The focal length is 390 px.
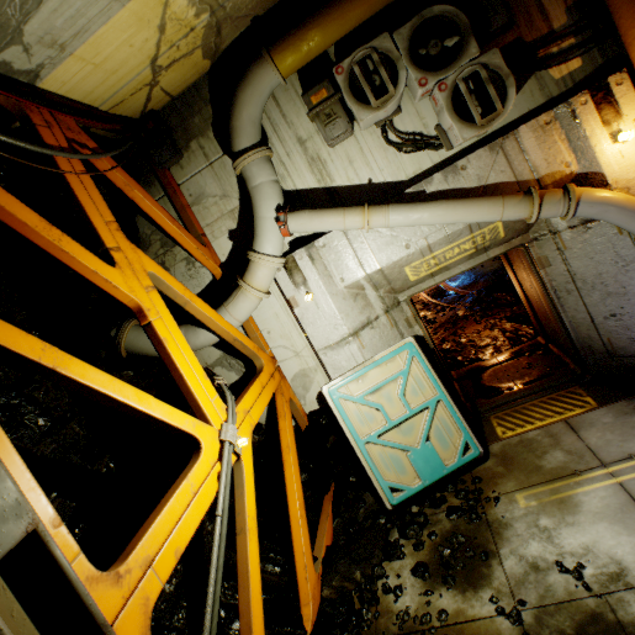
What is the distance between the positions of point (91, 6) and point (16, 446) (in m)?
4.61

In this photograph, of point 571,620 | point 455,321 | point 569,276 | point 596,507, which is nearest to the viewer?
point 571,620

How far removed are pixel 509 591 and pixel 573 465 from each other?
1.88 metres

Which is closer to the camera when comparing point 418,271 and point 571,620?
point 571,620

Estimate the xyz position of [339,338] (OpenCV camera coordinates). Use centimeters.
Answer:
(33, 32, 632)

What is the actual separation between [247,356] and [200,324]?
51.5 inches

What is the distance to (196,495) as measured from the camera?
152 inches

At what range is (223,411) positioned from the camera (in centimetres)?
488

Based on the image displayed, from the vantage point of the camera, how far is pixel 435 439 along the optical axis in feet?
19.8

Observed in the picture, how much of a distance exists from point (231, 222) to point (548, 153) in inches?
184

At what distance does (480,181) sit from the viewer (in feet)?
18.2

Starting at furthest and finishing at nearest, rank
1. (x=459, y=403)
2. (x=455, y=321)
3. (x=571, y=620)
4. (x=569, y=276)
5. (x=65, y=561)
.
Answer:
(x=455, y=321) > (x=459, y=403) > (x=569, y=276) > (x=571, y=620) > (x=65, y=561)

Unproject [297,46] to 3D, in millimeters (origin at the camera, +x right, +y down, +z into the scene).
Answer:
(-271, -3614, 5064)

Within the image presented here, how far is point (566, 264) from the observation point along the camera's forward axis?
603 centimetres

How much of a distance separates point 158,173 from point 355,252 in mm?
3521

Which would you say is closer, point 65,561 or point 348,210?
point 65,561

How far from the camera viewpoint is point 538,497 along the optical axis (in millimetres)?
5148

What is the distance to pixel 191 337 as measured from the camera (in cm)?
610

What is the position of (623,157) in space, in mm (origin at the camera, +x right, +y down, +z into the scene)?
(3792, -2016, 5131)

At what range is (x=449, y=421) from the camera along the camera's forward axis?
608cm

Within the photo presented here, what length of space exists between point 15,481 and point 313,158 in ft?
17.7

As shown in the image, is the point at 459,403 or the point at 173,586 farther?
the point at 459,403

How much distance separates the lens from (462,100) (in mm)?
5158
